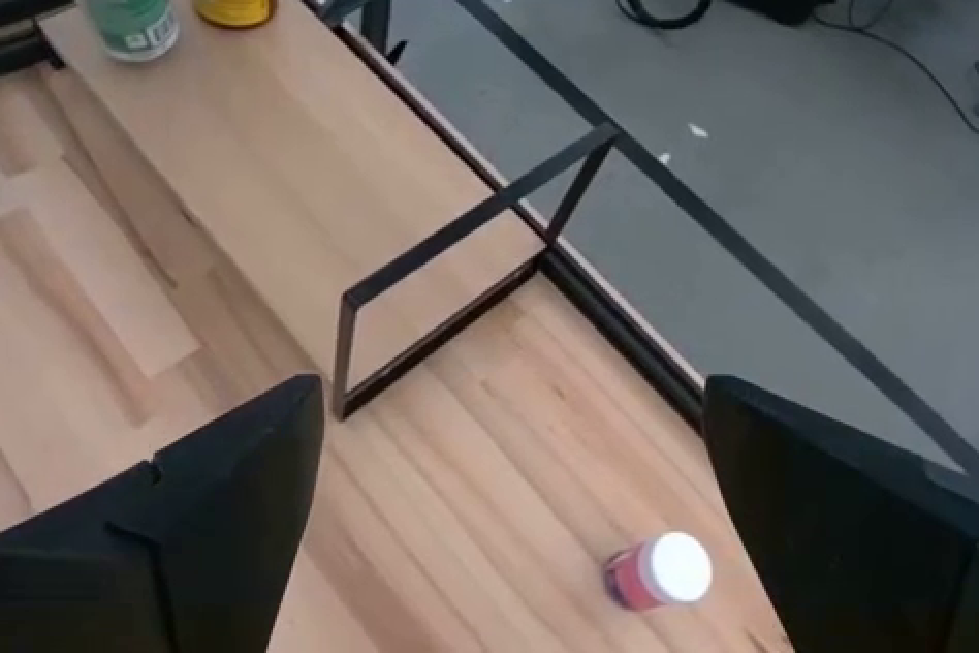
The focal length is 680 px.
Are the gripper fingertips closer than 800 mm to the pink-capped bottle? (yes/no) yes
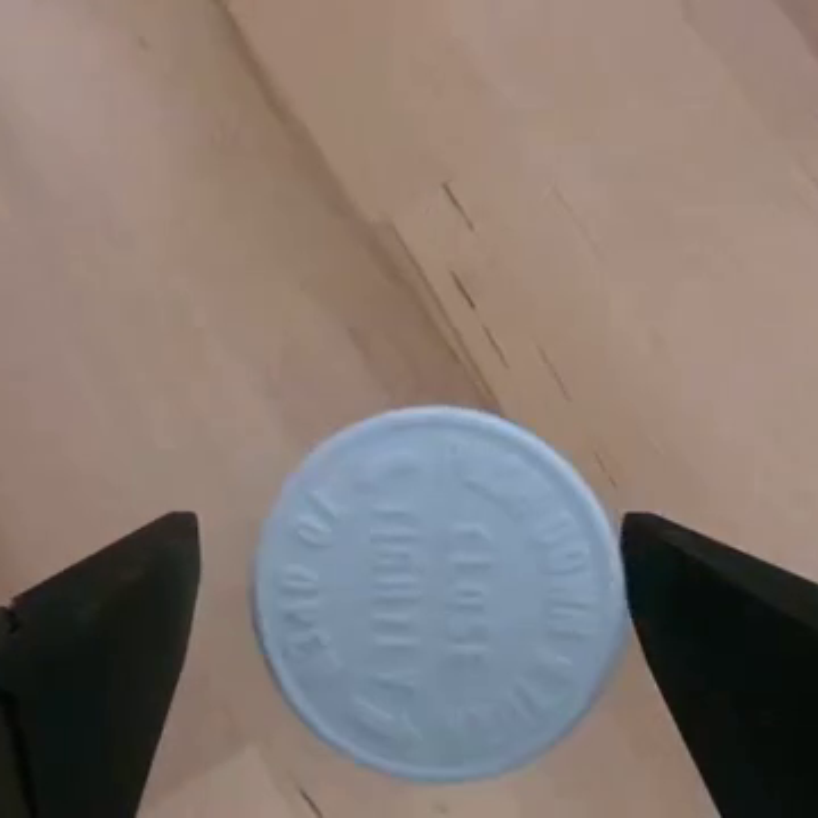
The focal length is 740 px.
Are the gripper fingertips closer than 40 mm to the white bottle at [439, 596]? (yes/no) yes
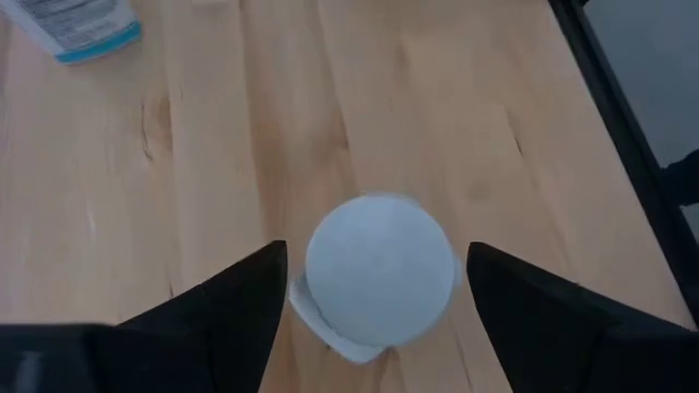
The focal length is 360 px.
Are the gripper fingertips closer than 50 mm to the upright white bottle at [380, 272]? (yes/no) yes
